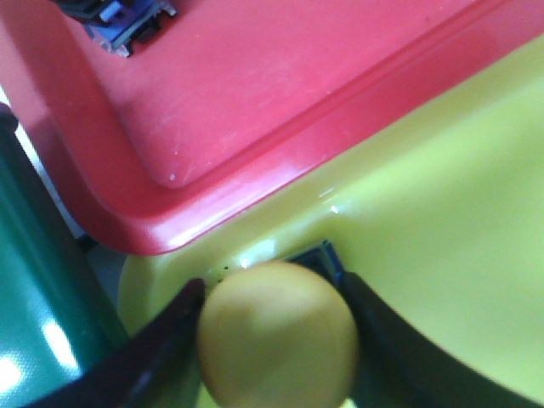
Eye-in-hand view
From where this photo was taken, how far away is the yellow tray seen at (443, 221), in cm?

That's 16.1 centimetres.

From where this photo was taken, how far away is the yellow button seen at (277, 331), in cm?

That's 8.9 centimetres.

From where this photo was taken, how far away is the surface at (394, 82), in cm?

That's 13.3 centimetres.

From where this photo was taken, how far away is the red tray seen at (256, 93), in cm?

That's 17.2 centimetres.

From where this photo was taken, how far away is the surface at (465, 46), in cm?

That's 12.9 centimetres.

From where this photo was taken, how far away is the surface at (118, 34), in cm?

That's 16.4 centimetres.

